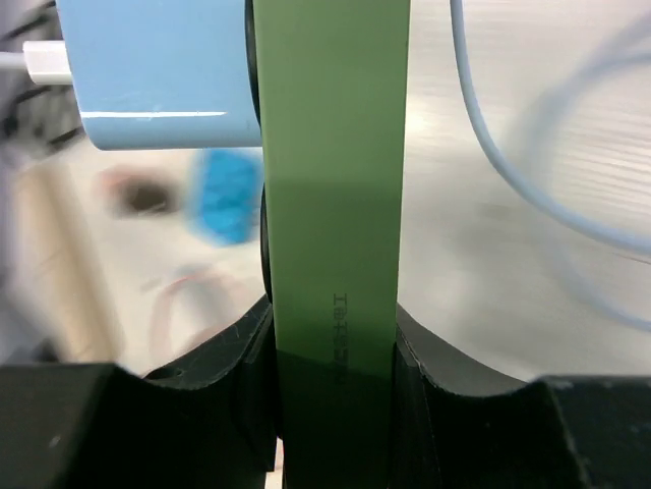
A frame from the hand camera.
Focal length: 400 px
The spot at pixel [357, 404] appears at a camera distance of 10 cm.
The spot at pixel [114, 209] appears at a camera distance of 39 cm.
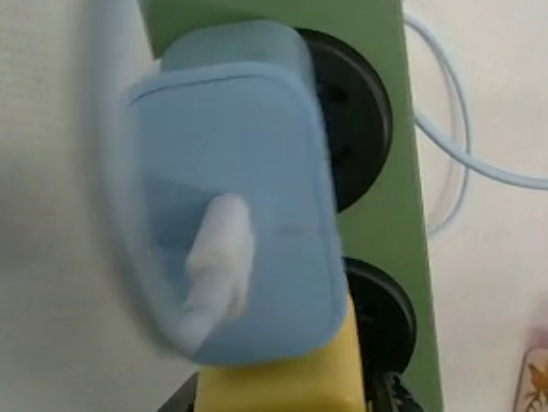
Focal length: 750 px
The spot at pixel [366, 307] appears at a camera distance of 15 cm.
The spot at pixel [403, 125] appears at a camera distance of 14 cm.
